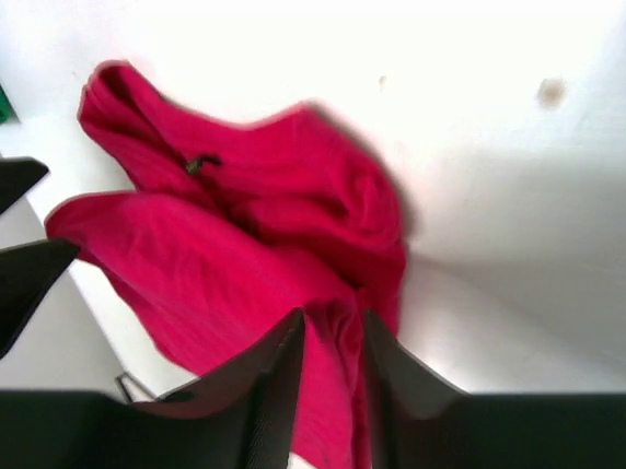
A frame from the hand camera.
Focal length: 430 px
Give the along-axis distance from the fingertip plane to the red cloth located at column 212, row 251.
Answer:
49 mm
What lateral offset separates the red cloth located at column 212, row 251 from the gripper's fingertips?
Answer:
left by 58 mm
